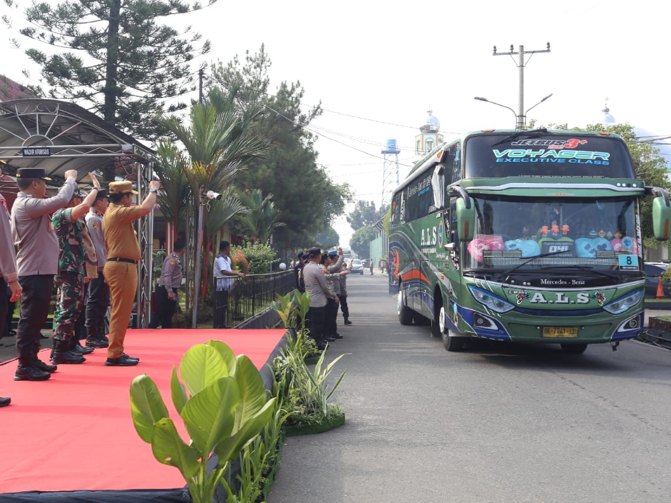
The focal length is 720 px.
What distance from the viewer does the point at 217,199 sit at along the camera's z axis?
49.5ft

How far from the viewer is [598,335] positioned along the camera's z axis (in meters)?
9.59

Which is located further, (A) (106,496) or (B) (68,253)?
(B) (68,253)

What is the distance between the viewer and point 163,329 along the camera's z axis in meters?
11.0

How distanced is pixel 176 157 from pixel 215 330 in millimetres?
4867

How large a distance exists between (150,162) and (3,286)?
21.0 feet

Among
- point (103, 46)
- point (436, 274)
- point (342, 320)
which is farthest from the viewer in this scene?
point (103, 46)

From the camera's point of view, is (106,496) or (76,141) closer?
(106,496)

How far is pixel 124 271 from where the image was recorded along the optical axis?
23.2ft

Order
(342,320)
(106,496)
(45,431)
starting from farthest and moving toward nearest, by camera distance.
(342,320)
(45,431)
(106,496)

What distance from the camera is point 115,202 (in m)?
7.21

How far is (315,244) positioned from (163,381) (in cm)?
4063

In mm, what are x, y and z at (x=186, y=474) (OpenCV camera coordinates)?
(-622, 934, 3021)

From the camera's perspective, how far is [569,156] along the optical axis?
10.2 metres

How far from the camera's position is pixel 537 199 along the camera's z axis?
9.76 m

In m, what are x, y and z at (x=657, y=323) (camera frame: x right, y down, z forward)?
(6.43, 1.45, 14.42)

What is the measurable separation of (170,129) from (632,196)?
8.50 meters

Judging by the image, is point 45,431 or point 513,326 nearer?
point 45,431

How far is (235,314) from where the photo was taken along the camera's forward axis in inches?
491

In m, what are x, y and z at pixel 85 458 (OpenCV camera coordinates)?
(-1.34, 1.11, 3.87)

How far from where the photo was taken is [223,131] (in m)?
14.3

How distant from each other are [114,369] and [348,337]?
7.29 m

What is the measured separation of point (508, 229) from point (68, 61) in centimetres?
1889
